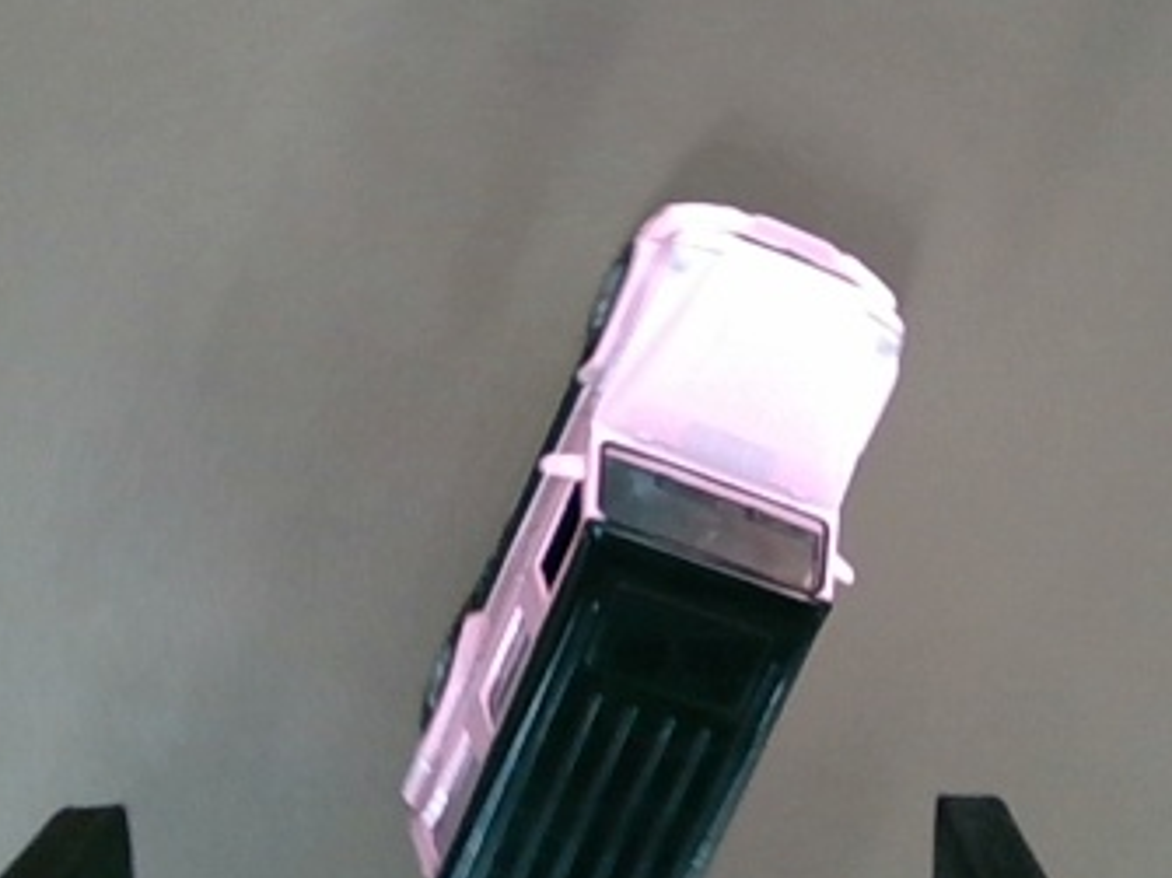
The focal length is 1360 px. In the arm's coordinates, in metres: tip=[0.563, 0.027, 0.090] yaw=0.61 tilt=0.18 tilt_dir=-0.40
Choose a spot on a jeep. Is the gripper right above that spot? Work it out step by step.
Jeep: pixel (669, 578)
Where the gripper would land: (527, 602)
Gap right in the picture ≈ 0.023 m
Gap up in the picture ≈ 0.006 m
Picture right, in the arm's axes = (cos(yaw), sin(yaw)) = (cos(0.61), sin(0.61)) = (0.820, 0.573)
Picture up, in the arm's axes = (-sin(yaw), cos(yaw)) = (-0.573, 0.820)
Move = gap right × picture right + gap up × picture up = 0.023 × (0.820, 0.573) + 0.006 × (-0.573, 0.820) = (0.015, 0.018) m
New position = tip + move = (0.563, 0.027) + (0.015, 0.018) = (0.578, 0.045) m
Distance to move = √(0.015² + 0.018²) = 0.023 m
Lined up (within 0.02 m)? 0.023 ≥ 0.02, so no
